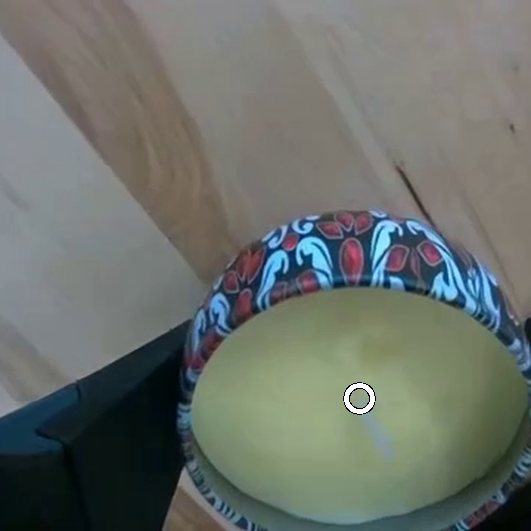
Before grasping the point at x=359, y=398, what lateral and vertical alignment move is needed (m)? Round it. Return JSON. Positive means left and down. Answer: {"left_m": 0.00, "down_m": 0.01}
